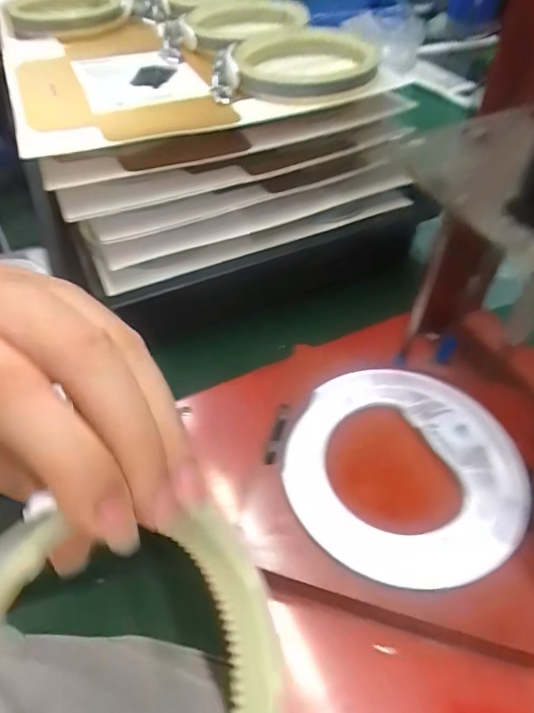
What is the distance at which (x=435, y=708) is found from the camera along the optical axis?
0.224 m

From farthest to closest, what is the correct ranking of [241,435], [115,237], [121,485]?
[115,237], [241,435], [121,485]

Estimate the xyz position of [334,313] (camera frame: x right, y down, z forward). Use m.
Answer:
(0.077, -0.049, 0.526)

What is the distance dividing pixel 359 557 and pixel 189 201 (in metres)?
0.291

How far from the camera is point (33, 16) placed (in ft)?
1.708

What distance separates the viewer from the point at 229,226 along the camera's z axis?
403mm

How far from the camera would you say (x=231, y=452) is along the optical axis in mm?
296

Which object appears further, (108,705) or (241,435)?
(108,705)

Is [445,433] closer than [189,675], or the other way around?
[445,433]

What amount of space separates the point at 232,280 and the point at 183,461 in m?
0.278

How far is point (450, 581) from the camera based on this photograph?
9.05 inches

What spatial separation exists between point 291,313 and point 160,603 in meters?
0.828

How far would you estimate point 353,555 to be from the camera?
0.787ft

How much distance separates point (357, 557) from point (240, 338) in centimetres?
29.4

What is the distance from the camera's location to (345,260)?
45.5cm

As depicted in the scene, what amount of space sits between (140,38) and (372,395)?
48.0 cm

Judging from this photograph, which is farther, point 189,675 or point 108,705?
point 189,675

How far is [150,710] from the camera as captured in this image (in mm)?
374

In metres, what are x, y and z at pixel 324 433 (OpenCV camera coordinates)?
(0.036, 0.048, 0.288)

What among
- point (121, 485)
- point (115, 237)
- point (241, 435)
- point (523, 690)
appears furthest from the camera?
point (115, 237)

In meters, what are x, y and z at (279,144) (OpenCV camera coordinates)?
(0.010, -0.172, 0.375)

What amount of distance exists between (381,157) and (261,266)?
15.3 centimetres

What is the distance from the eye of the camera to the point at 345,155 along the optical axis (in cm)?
41.1
